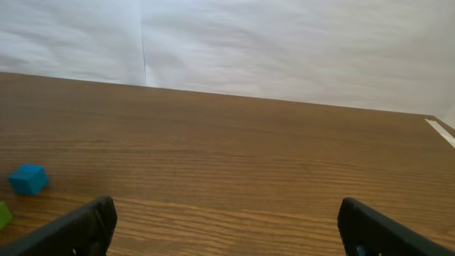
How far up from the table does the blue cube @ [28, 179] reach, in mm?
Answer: ~27mm.
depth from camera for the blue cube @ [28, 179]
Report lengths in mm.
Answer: ~290mm.
